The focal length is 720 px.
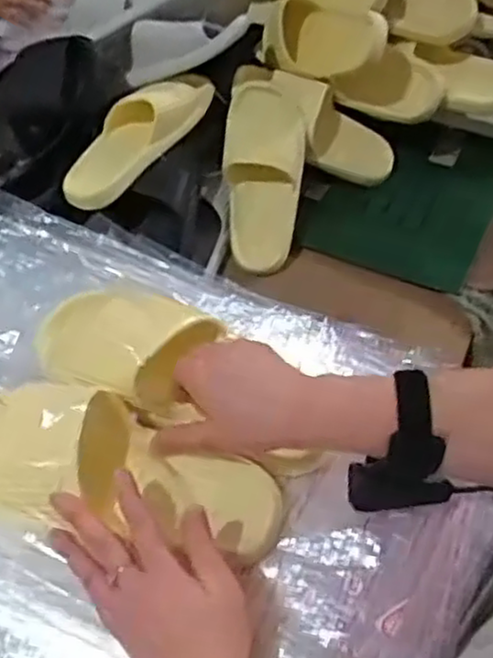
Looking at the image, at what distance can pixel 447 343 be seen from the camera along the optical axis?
3.182 feet

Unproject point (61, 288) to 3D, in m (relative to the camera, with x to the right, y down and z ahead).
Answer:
(-0.171, -0.037, 0.667)

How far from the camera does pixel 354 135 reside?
1148 mm

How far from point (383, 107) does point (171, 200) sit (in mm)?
347

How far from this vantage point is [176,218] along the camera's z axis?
0.995 metres

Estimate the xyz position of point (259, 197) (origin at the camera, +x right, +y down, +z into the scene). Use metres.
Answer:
(0.019, -0.183, 1.007)

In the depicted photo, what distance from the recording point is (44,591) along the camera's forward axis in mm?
521

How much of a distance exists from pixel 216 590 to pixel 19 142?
707mm

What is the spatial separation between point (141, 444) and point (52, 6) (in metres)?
1.073

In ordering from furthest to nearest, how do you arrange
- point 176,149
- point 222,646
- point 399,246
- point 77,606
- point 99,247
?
point 399,246 → point 176,149 → point 99,247 → point 77,606 → point 222,646

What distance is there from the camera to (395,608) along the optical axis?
502 millimetres

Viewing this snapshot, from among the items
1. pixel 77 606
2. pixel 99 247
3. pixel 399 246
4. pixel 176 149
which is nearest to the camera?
pixel 77 606

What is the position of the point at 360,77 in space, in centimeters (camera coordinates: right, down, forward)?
(16.3, -35.8, 103.3)

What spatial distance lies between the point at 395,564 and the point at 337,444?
0.108 m

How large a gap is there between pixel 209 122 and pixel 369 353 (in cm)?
49.5

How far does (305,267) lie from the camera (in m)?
1.009

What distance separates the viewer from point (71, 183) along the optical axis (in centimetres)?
94.2

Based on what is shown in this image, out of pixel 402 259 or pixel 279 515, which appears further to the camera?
pixel 402 259

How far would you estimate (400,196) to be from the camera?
1.095 m

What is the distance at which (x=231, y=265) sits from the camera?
1.027 metres

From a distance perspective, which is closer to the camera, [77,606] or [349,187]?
[77,606]

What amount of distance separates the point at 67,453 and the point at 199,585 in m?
0.143

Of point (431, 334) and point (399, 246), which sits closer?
point (431, 334)
